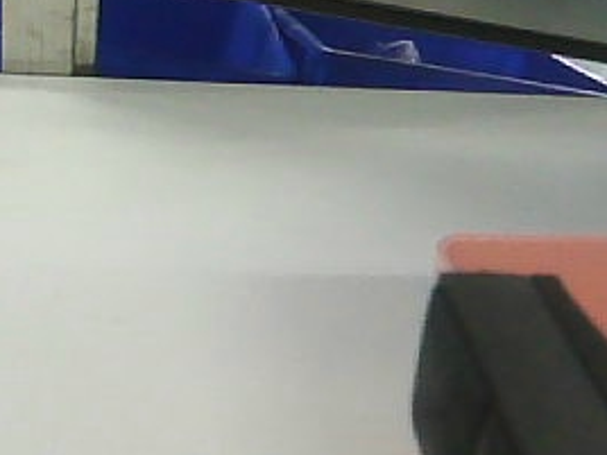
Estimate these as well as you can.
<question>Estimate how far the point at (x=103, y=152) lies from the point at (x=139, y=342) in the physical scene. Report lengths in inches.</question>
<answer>About 6.5 inches</answer>
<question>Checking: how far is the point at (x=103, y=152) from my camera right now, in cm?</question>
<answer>About 62.3 centimeters</answer>
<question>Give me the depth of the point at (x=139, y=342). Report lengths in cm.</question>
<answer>About 49.1 centimeters</answer>
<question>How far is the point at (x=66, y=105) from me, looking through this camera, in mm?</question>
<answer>About 663 millimeters</answer>
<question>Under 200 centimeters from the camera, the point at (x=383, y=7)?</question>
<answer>Yes</answer>
